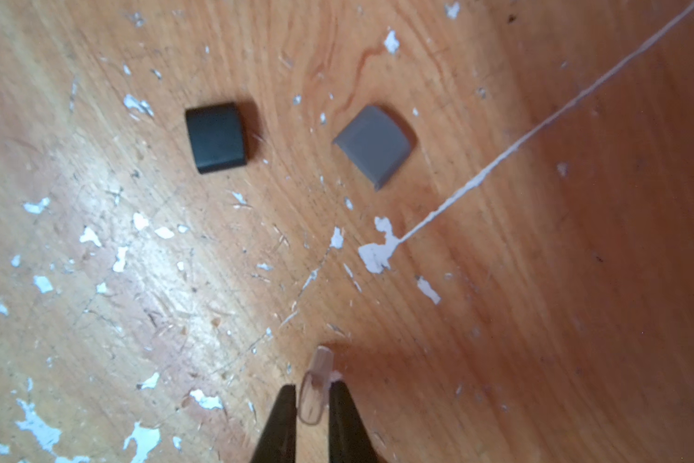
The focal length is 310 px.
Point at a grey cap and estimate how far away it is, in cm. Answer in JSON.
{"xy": [374, 143], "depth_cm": 8.8}
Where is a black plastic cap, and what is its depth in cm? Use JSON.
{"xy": [213, 122], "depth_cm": 8.7}
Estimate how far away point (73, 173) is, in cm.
9.7
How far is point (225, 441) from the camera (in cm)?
11.5
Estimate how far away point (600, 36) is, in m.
0.089
